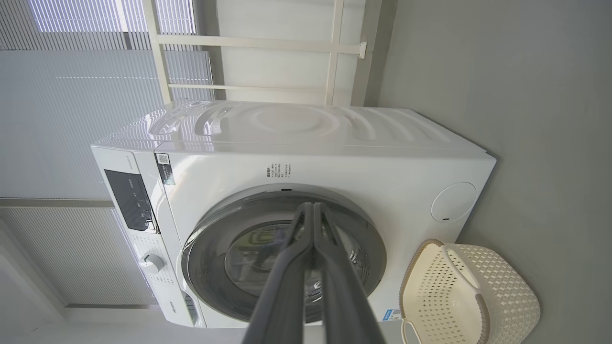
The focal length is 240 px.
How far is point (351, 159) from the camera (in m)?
0.432
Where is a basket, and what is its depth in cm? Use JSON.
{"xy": [501, 287], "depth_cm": 37.7}
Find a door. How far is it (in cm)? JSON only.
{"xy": [210, 239], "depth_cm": 46.7}
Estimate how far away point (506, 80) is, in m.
0.460
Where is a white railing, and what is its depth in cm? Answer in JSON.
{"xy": [258, 43], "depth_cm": 100.5}
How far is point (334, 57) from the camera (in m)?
1.035
